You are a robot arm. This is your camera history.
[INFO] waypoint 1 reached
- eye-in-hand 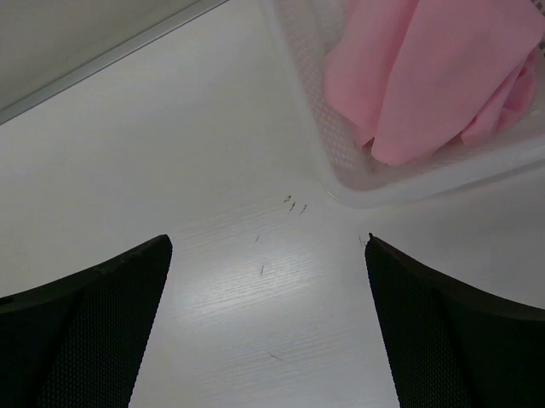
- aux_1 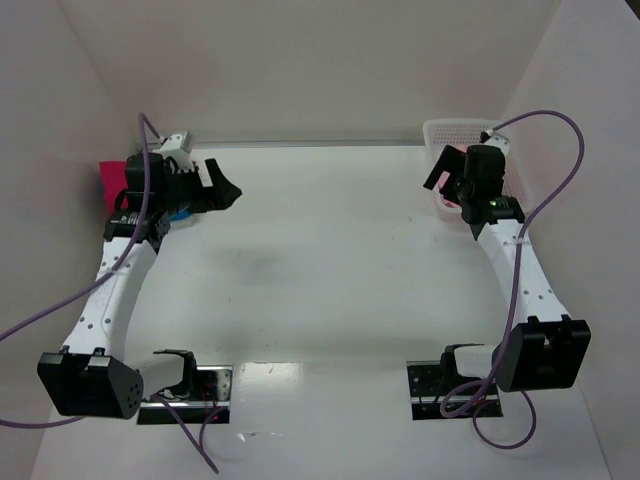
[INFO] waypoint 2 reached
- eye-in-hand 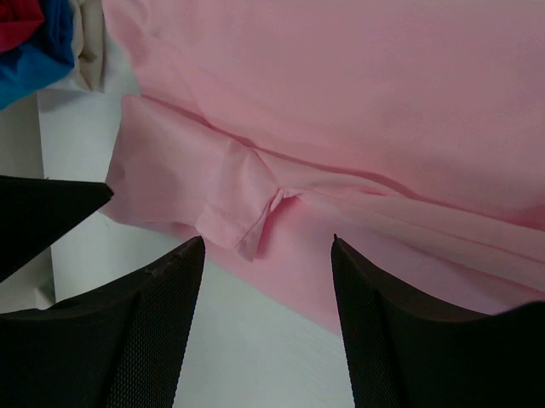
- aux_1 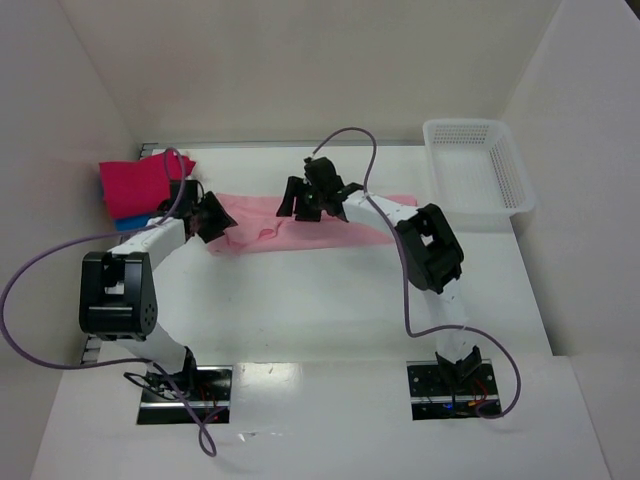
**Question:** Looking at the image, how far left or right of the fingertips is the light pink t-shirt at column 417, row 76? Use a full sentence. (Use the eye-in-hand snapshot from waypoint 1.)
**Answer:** Centering the tool tip on the light pink t-shirt at column 417, row 76 calls for a sideways translation of 111 millimeters to the right.

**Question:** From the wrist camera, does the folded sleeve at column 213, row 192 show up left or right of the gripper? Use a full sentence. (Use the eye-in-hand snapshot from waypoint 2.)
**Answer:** The folded sleeve at column 213, row 192 lies to the gripper's left.

